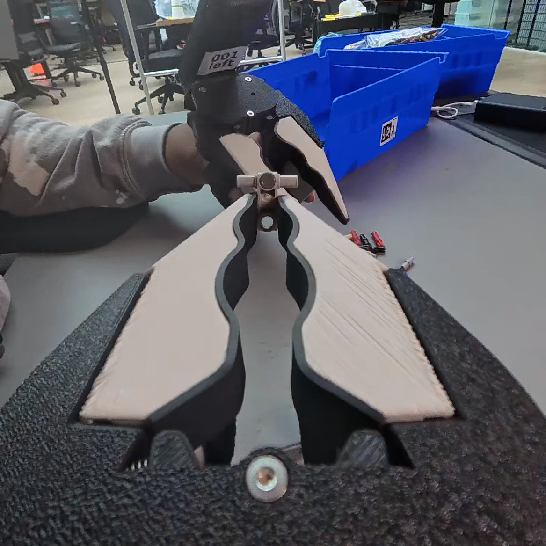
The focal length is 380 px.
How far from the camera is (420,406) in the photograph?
68 mm

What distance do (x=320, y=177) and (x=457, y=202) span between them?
0.184 meters

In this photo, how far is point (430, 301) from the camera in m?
0.089

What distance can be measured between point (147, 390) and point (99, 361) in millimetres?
12

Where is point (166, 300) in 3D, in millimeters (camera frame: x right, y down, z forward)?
(-24, 6, 87)

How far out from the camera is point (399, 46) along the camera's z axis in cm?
59.7

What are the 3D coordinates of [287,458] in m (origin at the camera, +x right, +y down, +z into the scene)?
(0.007, 0.092, 0.201)

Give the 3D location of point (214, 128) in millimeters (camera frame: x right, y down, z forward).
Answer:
(-45, -113, 280)

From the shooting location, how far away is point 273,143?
0.299m

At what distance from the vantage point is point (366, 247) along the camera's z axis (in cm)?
32.8

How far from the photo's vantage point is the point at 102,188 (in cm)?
38.8

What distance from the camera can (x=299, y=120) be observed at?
0.302m

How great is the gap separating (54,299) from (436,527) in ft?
1.094

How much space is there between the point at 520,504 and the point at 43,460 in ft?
0.229

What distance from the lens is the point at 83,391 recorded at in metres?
0.069

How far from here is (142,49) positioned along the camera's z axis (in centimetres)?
284.3
